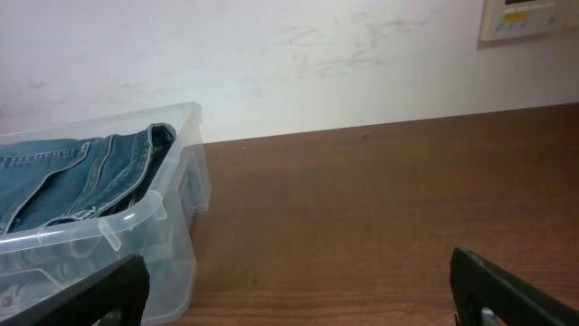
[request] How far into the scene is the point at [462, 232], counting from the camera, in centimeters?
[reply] about 32.6 cm
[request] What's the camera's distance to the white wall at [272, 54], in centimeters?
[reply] about 56.0 cm
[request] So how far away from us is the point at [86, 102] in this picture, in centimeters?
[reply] about 62.0 cm
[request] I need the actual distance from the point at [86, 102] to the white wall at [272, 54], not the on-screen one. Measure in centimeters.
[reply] about 41.2 cm
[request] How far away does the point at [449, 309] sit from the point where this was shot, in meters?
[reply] about 0.252 m
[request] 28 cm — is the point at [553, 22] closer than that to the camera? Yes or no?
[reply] no
